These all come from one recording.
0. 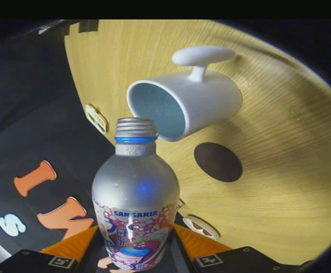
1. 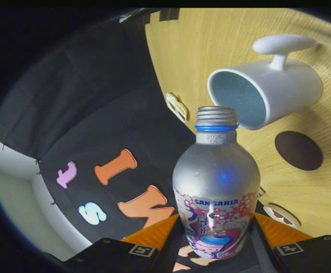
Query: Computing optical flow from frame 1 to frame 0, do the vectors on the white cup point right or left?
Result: Left
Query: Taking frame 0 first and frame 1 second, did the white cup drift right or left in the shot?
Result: Right
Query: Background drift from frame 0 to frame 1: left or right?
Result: Right
